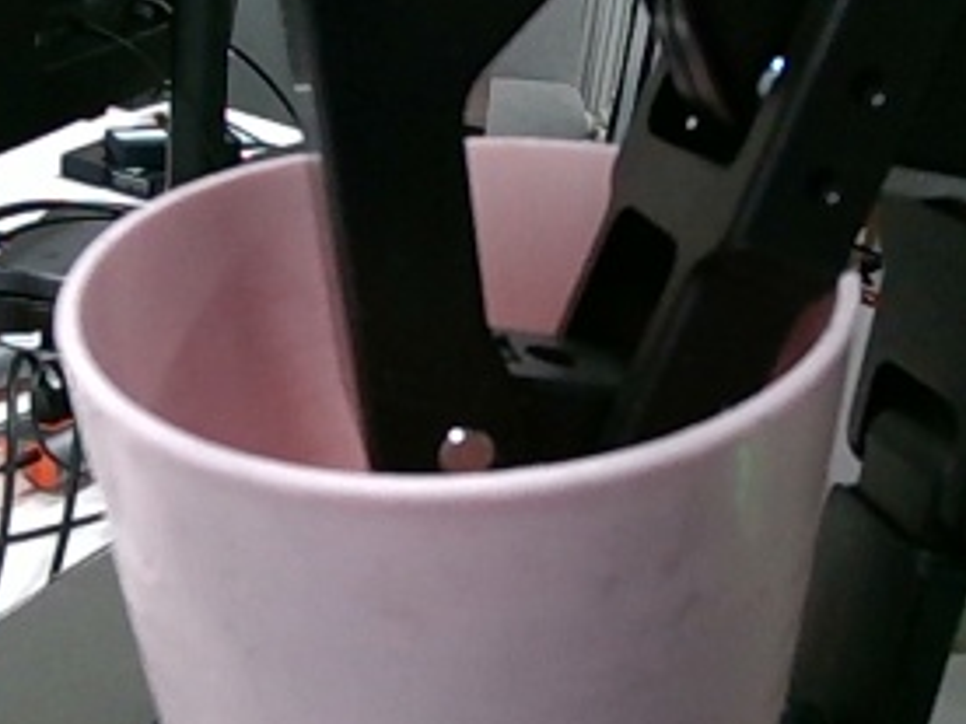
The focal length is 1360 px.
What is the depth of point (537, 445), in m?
0.127
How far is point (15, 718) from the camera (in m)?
0.617
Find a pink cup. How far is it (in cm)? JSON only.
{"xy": [470, 704], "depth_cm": 9.9}
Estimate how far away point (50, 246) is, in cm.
97.2
